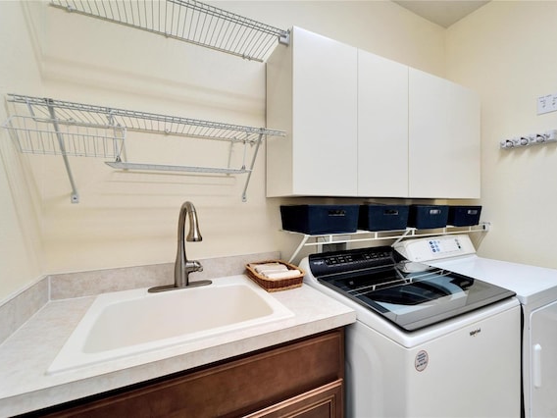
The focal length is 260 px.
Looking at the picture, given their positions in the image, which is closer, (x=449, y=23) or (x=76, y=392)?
(x=76, y=392)

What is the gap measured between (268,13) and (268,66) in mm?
333

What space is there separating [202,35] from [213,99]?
1.13ft

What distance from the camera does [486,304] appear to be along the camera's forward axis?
3.45 ft

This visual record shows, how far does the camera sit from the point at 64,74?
45.9 inches

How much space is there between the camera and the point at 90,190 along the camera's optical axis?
1.21m

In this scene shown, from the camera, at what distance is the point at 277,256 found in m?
1.59

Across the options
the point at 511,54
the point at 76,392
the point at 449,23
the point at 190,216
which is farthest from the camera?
the point at 449,23

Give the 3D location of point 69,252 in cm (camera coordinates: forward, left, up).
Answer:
(117, 92, -19)

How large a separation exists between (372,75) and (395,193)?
0.70 meters

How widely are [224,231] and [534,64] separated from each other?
7.83 ft

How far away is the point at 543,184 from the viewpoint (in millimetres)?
1659

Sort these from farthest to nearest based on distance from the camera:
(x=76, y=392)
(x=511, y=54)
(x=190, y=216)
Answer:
(x=511, y=54) → (x=190, y=216) → (x=76, y=392)

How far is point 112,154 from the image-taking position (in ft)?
4.05

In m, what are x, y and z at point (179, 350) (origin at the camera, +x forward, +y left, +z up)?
(0.75, 0.28, -0.41)

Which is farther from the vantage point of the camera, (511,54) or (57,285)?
(511,54)

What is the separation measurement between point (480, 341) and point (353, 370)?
0.52 m

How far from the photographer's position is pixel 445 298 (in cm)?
111

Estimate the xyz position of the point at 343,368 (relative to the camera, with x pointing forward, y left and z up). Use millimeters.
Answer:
(1033, -269, -650)

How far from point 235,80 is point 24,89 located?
35.4 inches

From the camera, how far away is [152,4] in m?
1.29

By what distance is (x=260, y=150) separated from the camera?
1523 millimetres

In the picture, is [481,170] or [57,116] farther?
[481,170]
